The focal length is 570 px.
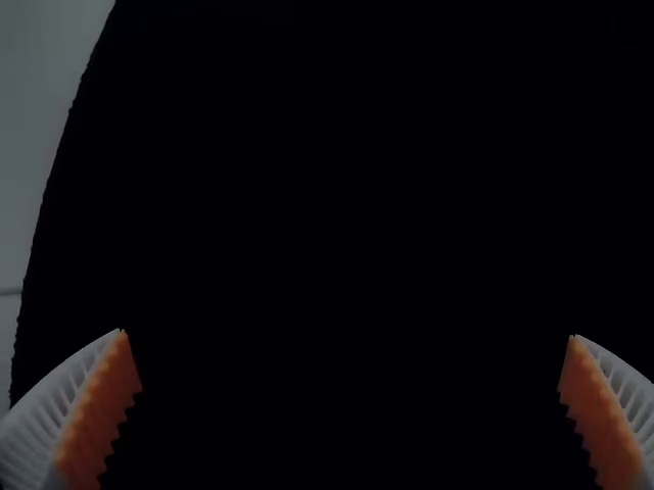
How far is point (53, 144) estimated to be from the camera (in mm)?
319

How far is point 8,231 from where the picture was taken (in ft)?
0.93

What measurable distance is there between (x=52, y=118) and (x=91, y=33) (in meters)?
0.11

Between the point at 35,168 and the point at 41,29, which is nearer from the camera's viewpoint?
the point at 35,168

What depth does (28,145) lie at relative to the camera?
0.32m

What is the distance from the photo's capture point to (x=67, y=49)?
381mm

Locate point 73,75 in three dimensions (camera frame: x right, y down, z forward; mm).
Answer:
(-213, -137, 359)

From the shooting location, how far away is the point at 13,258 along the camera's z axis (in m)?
0.27

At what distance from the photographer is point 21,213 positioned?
290 millimetres

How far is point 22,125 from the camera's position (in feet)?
1.10

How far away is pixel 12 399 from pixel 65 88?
0.787 feet

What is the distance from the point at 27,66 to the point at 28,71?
0.01 m

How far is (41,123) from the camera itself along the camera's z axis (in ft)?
1.09

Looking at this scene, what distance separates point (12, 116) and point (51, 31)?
0.396 feet

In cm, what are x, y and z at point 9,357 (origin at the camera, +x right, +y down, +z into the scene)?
(-18.2, 5.5, 24.2)

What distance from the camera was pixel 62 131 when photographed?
1.064 feet

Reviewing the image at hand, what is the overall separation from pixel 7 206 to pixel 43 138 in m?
0.06

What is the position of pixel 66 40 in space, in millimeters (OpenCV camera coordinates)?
(-245, -185, 390)

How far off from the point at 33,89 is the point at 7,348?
0.731 feet
